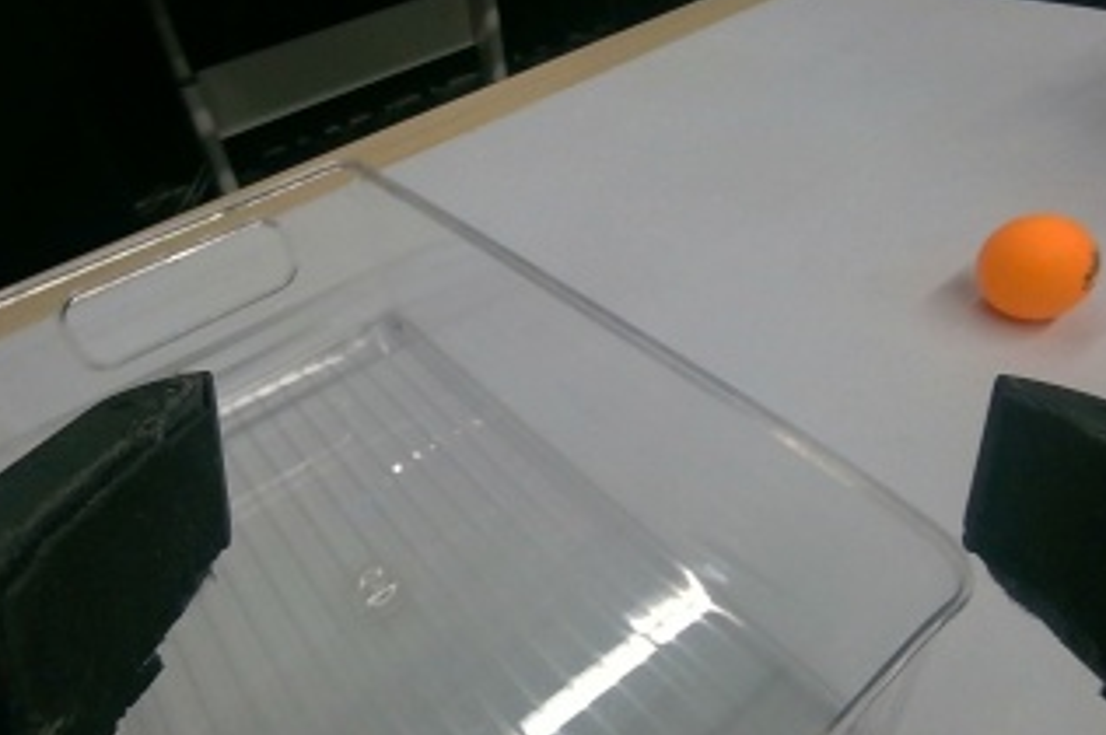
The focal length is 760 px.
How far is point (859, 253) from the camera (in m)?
0.35
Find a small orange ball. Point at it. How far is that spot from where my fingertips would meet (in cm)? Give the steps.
Where the fingertips would meet: pixel (593, 400), depth ≈ 11.4 cm
Small orange ball: pixel (1041, 253), depth ≈ 28.0 cm
Ahead = object depth - fingertip depth = 28.0 - 11.4 = 16.6 cm
Right of the fingertips ≈ 18.1 cm
Down from the fingertips ≈ -4.4 cm
Distance = √(ahead² + right² + down²) = √(16.6² + 18.1² + (-4.4)²) = 25.0 cm
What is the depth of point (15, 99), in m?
1.16
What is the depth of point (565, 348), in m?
0.24
